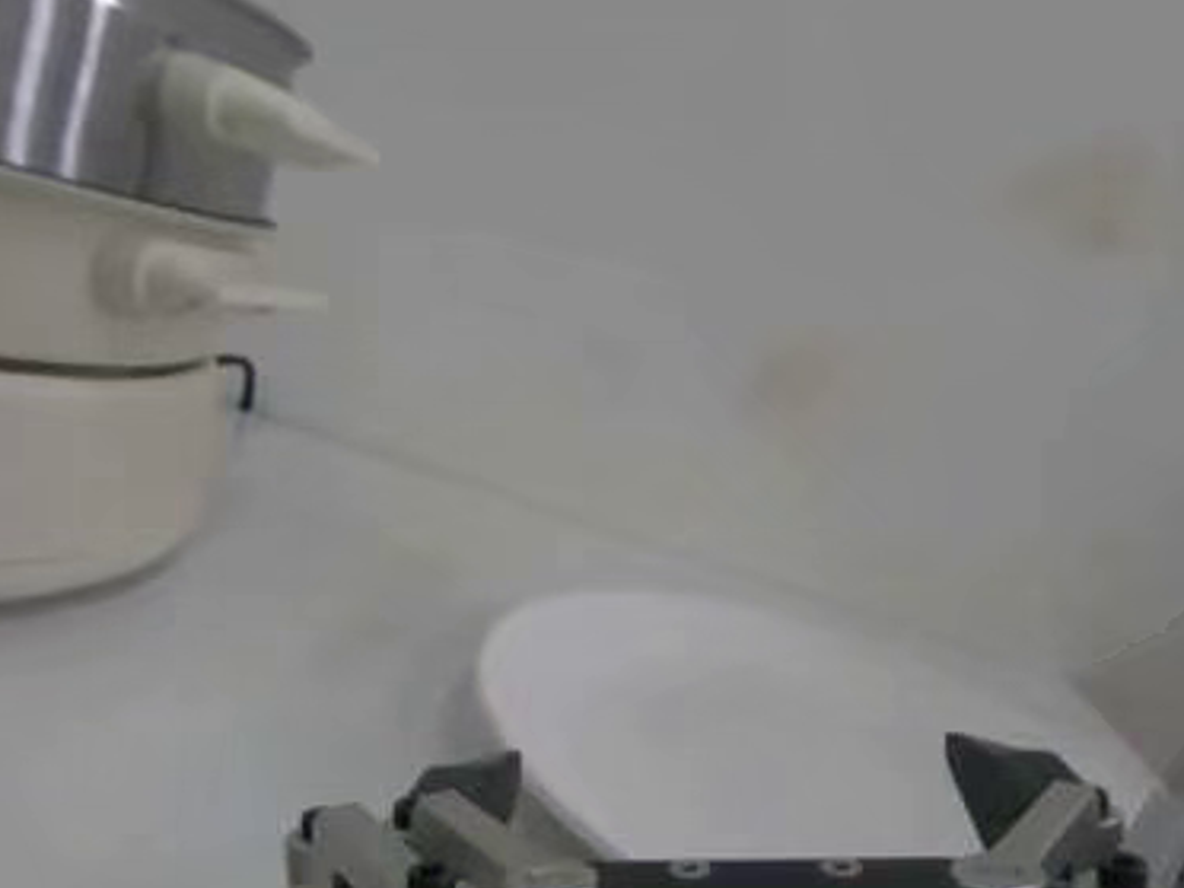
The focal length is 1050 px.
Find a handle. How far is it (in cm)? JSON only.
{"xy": [249, 112], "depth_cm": 33.4}
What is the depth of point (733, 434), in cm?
73.5
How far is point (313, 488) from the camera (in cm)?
61.9
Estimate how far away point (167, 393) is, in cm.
39.1
